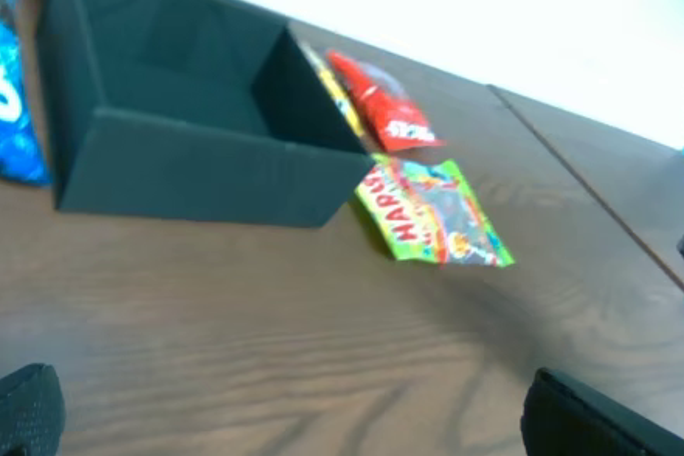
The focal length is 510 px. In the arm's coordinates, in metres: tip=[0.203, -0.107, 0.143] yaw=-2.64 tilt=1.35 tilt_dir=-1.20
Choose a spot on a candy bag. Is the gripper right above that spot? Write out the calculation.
Candy bag: at (418, 197)
Going straight down, the gripper lands: below the picture
Gap right in the picture: about 0.222 m
Gap up in the picture: about 0.341 m
Picture right, in the arm's axes = (cos(yaw), sin(yaw)) = (cos(-2.64), sin(-2.64)) = (-0.877, -0.481)
Picture up, in the arm's axes = (-sin(yaw), cos(yaw)) = (0.481, -0.877)
Move = gap right * picture right + gap up * picture up = 0.222 * (-0.877, -0.481) + 0.341 * (0.481, -0.877) = (-0.031, -0.406) m
New position = tip + move = (0.203, -0.107) + (-0.031, -0.406) = (0.172, -0.513) m
Length of the move = sqrt((-0.031)^2 + (-0.406)^2) = 0.407 m
Lined up (within 0.02 m)? 0.407 >= 0.02, so no
